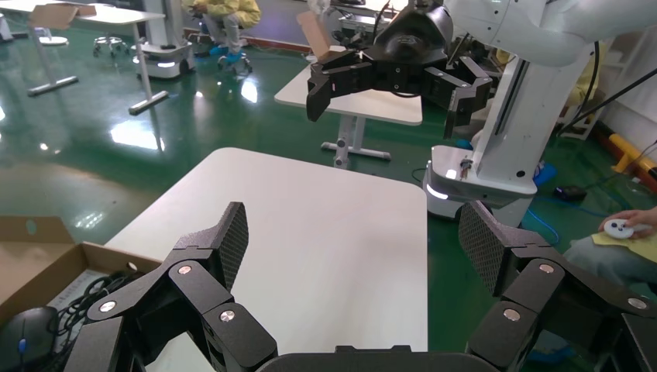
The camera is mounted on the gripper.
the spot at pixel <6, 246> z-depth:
0.52m
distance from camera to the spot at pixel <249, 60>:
4.46m
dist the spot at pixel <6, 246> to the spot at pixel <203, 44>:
4.37m
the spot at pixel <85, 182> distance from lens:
1.93m
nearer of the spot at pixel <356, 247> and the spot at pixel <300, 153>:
the spot at pixel <356, 247>
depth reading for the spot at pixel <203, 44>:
4.27m
